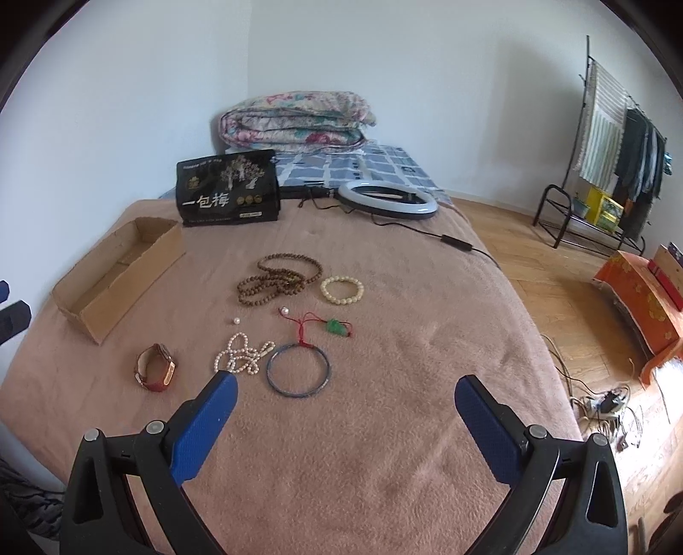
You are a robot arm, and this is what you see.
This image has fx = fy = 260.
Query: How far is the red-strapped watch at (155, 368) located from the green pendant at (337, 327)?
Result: 0.236 m
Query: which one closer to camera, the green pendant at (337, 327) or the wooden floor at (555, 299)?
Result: the green pendant
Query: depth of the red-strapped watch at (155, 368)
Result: 0.252 m
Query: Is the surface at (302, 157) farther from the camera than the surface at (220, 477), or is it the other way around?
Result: the surface at (302, 157)
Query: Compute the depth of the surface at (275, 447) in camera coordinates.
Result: 0.208 m
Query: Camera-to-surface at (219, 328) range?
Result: 0.306 m
